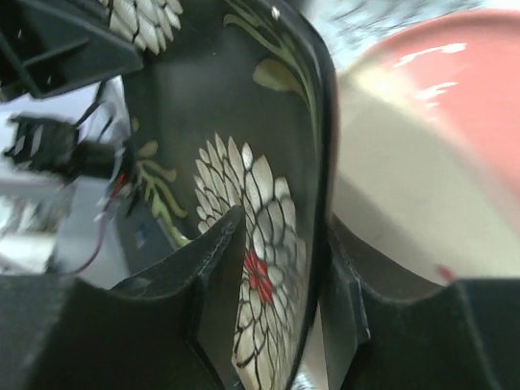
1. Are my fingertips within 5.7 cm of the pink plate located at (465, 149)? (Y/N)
N
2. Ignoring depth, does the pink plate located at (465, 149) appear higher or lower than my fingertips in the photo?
higher
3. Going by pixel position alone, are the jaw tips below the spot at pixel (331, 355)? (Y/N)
N
